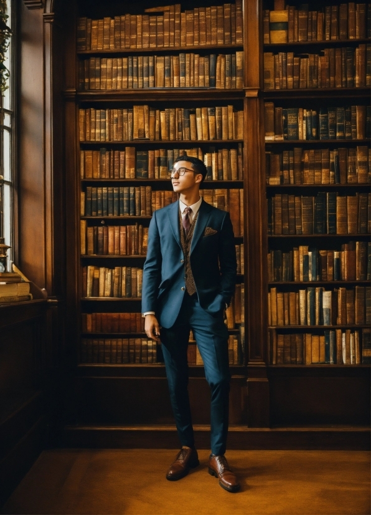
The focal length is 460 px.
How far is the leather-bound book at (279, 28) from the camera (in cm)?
311.7
